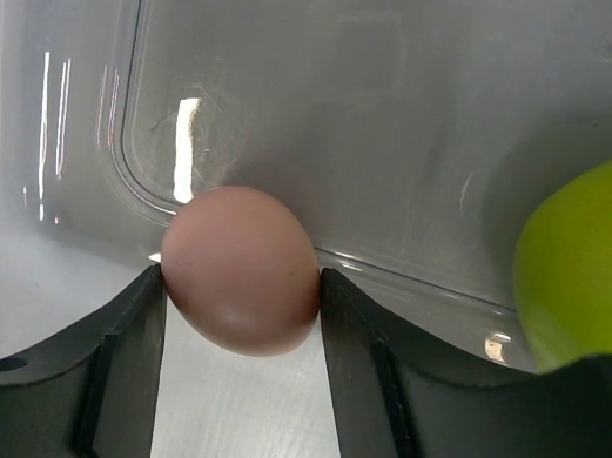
**Which way must the pinkish egg move to reach the green fruit at 573,260, left or right?**
right

**From what you can see, is the pinkish egg too wide to fit between fingers opened to 1in? Answer yes or no.**
yes

